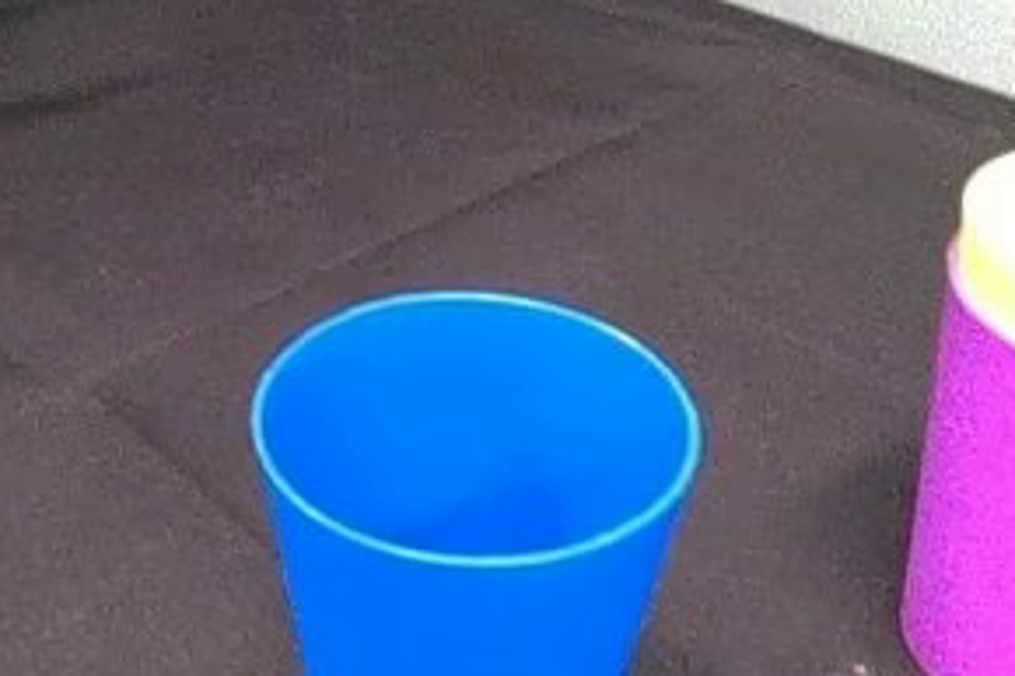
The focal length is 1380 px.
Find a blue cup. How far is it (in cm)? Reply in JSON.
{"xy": [477, 576], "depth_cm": 17.4}
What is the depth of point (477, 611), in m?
0.18
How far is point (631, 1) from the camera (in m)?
0.56
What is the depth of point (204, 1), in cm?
56.4
